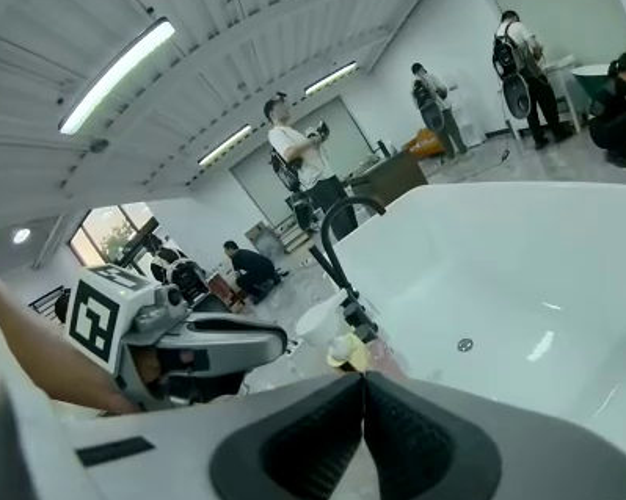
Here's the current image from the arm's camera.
I want to know how far the spot at pixel (421, 323) is from the camera. Tell me briefly.
Close to 103.3 cm.
Where along the depth axis is the spot at pixel (243, 181), counting from the camera? Tell me briefly.
About 486.6 cm from the camera.
Is the spot at pixel (217, 66) less than 600 cm from the camera? Reply YES or NO.
YES.
Next: the spot at pixel (515, 86) or the spot at pixel (232, 345), which is closer to the camera? Tell me briefly.
Looks like the spot at pixel (232, 345).
